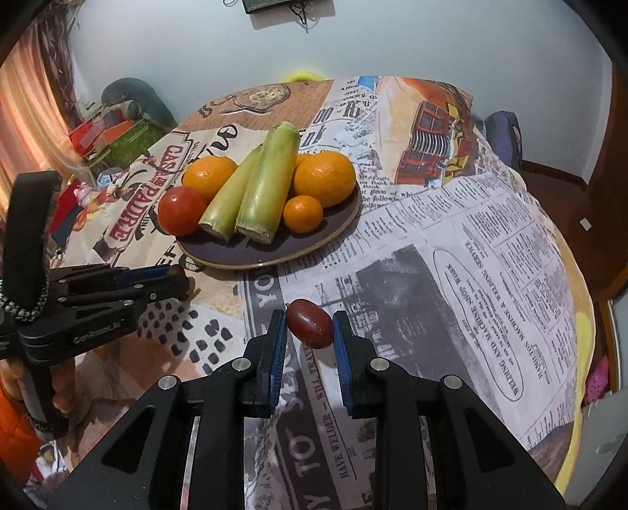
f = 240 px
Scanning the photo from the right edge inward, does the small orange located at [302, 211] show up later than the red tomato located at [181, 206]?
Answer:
no
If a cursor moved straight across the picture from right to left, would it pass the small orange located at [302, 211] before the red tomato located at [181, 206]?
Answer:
yes
